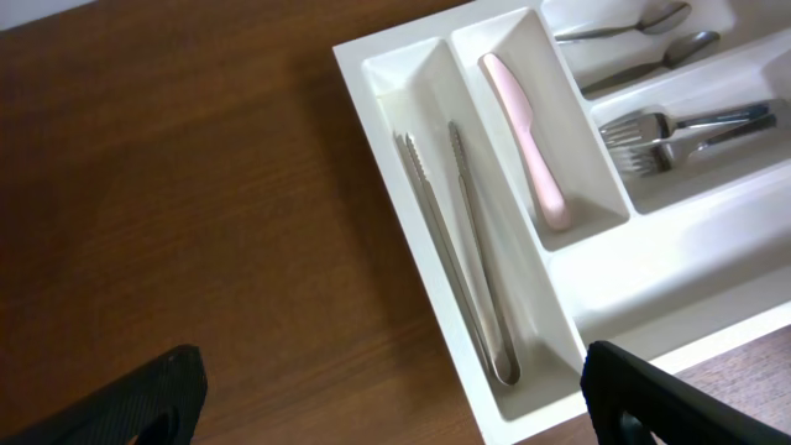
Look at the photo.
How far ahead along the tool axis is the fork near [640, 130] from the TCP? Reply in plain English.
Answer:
The fork near [640, 130] lies ahead of the gripper tips, along the gripper axis, by 0.296 meters.
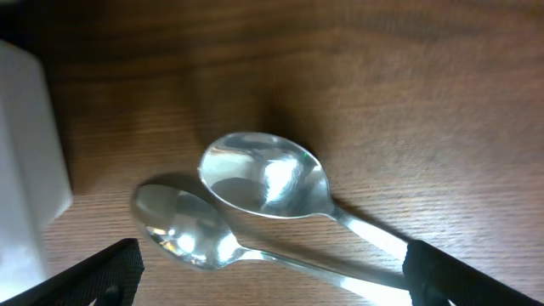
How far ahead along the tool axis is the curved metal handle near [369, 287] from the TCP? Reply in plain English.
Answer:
The curved metal handle near [369, 287] lies ahead of the gripper tips, along the gripper axis, by 0.035 meters.
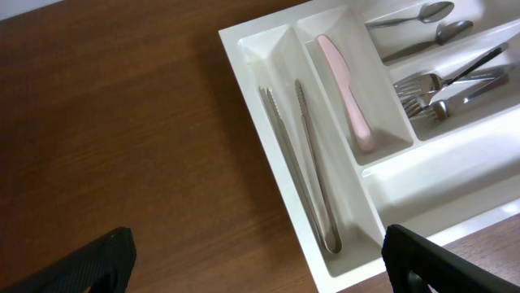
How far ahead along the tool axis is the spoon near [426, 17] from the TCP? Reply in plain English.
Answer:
The spoon near [426, 17] lies ahead of the gripper tips, along the gripper axis, by 0.362 meters.
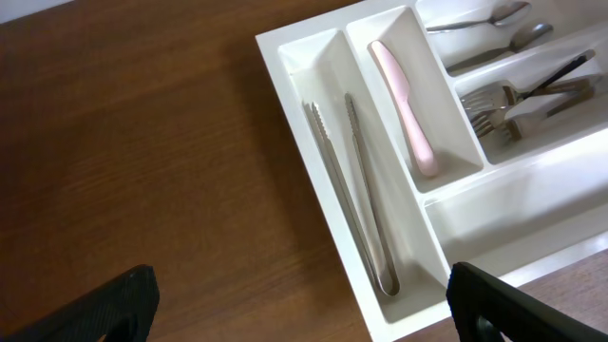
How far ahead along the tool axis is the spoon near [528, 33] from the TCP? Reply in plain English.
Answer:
The spoon near [528, 33] lies ahead of the gripper tips, along the gripper axis, by 0.346 meters.
